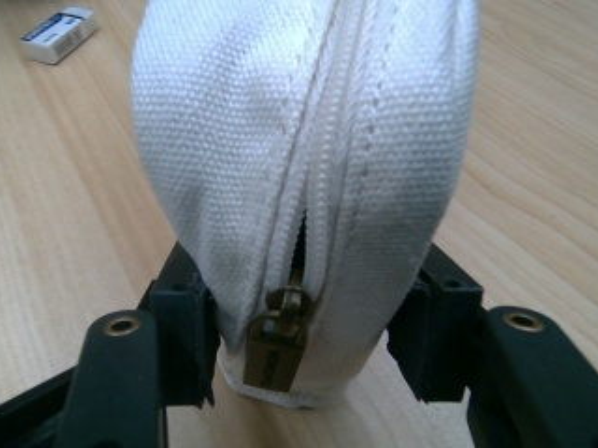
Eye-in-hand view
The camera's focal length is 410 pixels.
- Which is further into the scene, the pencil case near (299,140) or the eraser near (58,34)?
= eraser
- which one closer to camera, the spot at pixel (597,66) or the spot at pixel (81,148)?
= spot at pixel (81,148)
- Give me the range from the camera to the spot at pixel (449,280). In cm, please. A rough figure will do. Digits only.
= 8
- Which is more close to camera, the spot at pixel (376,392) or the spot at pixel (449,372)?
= spot at pixel (449,372)
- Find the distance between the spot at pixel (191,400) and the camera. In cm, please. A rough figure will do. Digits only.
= 7
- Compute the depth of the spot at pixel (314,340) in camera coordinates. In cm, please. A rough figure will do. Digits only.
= 7
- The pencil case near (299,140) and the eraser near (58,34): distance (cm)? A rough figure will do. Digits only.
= 22
